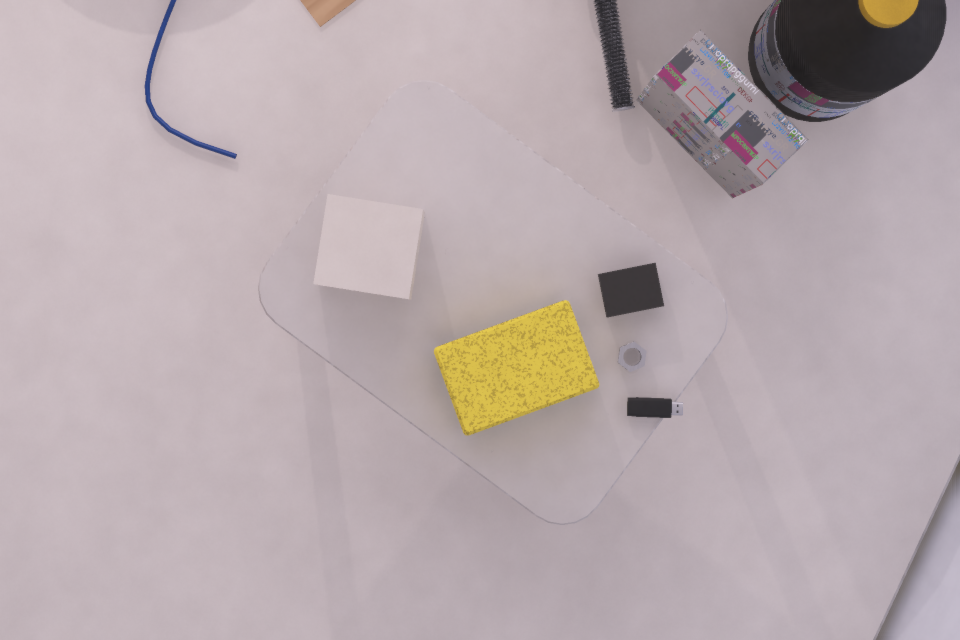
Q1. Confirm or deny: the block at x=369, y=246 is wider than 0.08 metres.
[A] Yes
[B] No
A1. [B] No

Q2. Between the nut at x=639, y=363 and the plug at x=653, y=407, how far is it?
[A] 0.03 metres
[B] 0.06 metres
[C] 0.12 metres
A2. [A] 0.03 metres

